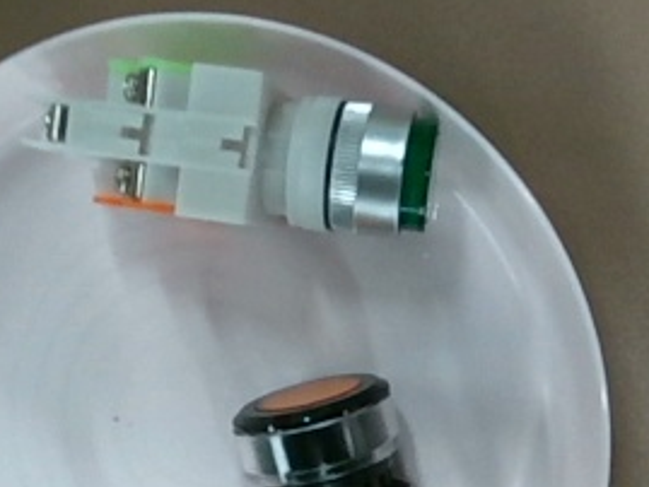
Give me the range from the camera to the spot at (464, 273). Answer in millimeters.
210

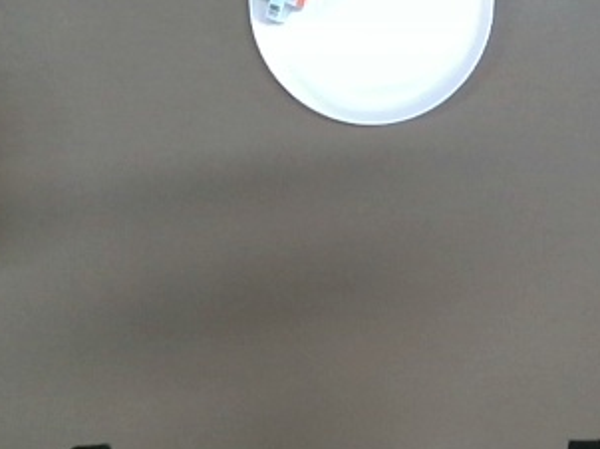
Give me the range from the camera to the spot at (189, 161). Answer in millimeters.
634

